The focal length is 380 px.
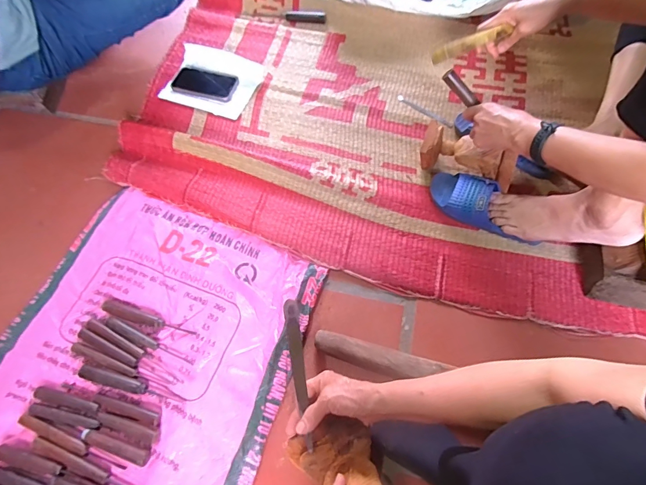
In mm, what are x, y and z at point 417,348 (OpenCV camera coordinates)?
(158, 176, 624)

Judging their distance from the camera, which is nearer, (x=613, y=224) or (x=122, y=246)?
(x=613, y=224)

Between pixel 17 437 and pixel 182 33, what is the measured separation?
92.1cm

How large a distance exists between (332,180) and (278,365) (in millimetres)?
361

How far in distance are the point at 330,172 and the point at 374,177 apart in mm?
91

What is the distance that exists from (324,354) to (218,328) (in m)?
0.186

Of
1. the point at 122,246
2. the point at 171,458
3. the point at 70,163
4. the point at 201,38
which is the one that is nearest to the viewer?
the point at 171,458

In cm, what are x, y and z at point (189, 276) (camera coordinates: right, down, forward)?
(-24.1, 6.1, 67.6)

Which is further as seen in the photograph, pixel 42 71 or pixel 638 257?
pixel 42 71

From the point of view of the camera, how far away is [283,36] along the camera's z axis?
0.946 meters

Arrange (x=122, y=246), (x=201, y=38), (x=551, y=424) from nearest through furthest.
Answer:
1. (x=551, y=424)
2. (x=122, y=246)
3. (x=201, y=38)

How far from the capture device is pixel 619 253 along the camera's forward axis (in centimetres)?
60.2

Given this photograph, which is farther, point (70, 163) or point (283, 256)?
point (70, 163)

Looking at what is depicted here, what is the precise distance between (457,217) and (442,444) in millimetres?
387

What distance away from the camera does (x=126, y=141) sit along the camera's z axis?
0.789 m

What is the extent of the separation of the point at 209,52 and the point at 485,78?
2.133 feet

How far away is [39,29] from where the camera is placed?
28.24 inches

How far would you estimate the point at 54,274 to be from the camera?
26.95 inches

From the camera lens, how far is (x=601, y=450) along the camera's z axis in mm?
197

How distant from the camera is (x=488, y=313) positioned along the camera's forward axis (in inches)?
25.08

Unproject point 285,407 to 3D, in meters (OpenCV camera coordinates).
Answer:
(-0.058, 0.256, 0.584)

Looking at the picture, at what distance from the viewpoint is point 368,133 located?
0.814 m

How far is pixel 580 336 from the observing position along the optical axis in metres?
0.613
